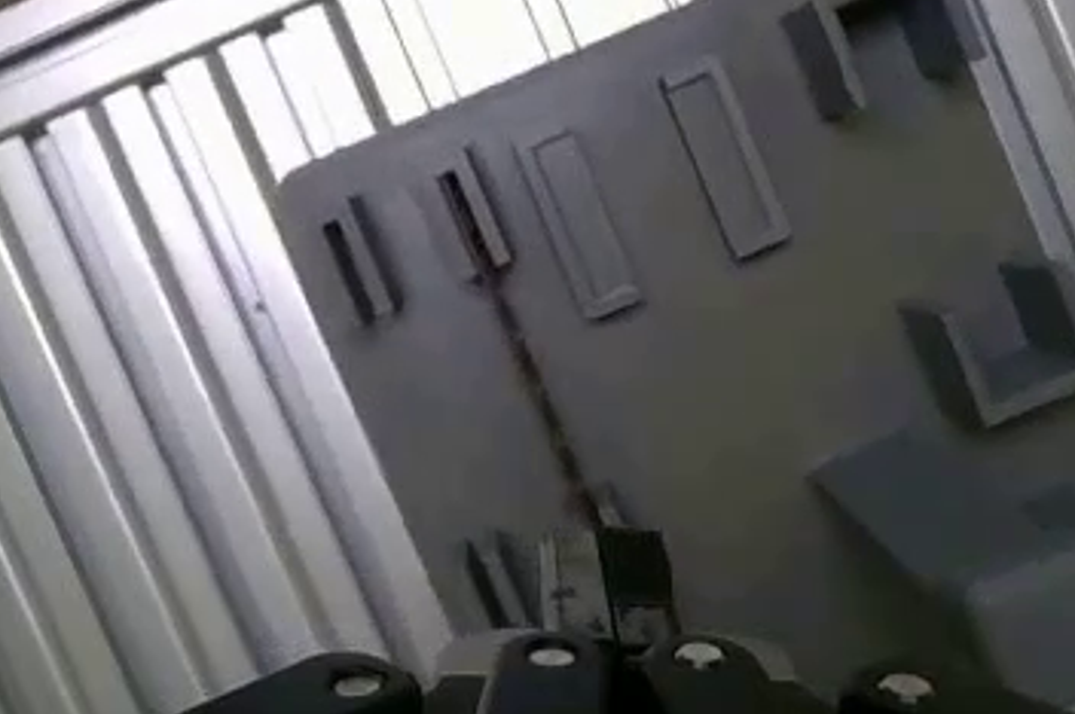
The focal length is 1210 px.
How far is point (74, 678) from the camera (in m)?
0.37
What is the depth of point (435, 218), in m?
0.35
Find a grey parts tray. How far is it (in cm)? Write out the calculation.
Position in the image: (783, 300)
Edges: (421, 548), (1066, 277)
Span in pixels = √((1066 − 421)² + (548 − 277)²) = 700 px
Physical span ≈ 20.0 cm
Depth = focal length × physical span / span in pixels = 1210 × 20.0 / 700 = 34.6 cm
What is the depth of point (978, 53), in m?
0.32
